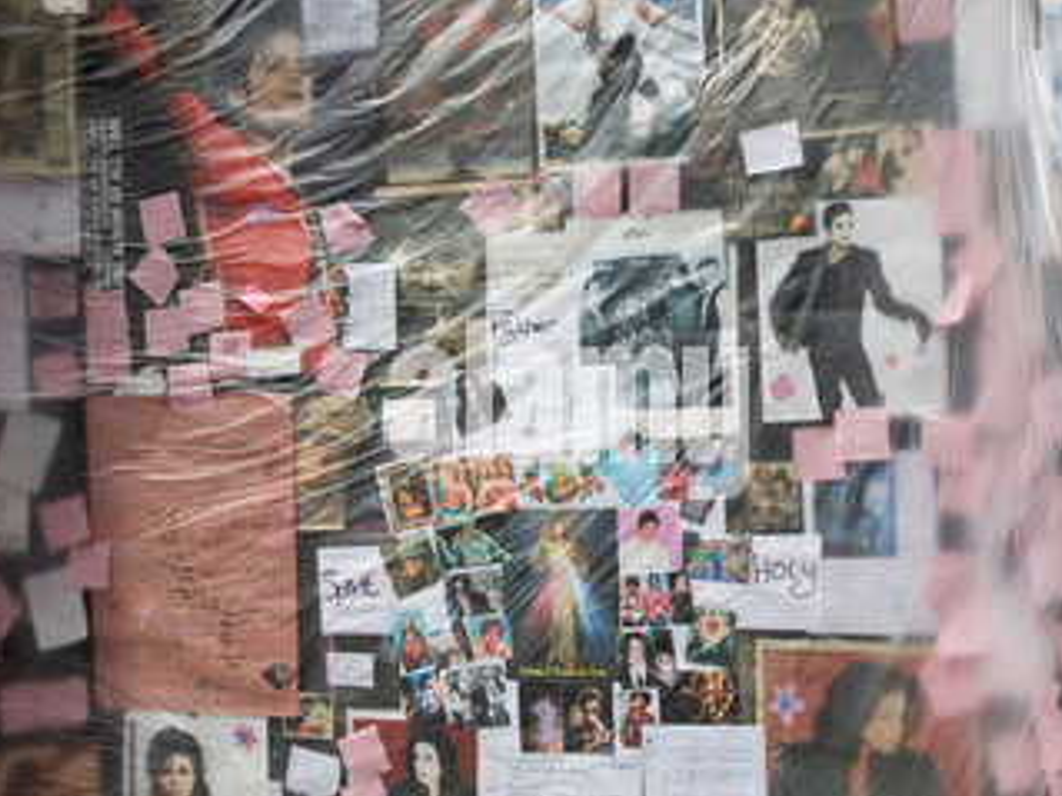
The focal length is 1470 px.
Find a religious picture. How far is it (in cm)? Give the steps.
Location: (560, 591)
Opposite edges: (557, 511), (567, 674)
Apparent size = √((567 − 557)² + (674 − 511)²) = 163 px
True size ≈ 24.1 cm
Depth = focal length × true size / apparent size = 1470 × 24.1 / 163 = 217.3 cm
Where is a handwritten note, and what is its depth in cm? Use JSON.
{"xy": [707, 784], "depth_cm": 213.0}
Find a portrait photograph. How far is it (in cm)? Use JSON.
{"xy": [897, 774], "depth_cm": 206.4}
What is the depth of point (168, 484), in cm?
227.9
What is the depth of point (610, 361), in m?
2.13
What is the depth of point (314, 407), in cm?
222.7
